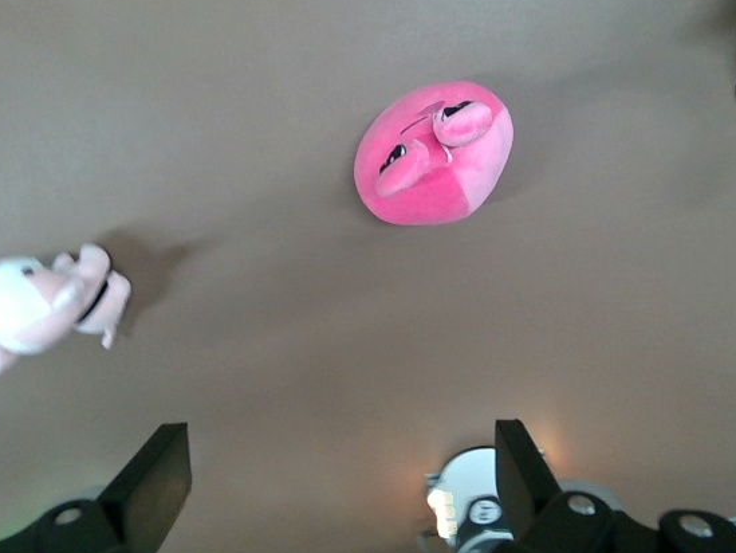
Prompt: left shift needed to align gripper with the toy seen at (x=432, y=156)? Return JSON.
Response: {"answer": false}

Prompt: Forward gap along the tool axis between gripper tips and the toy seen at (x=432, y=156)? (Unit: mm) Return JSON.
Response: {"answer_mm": 357}

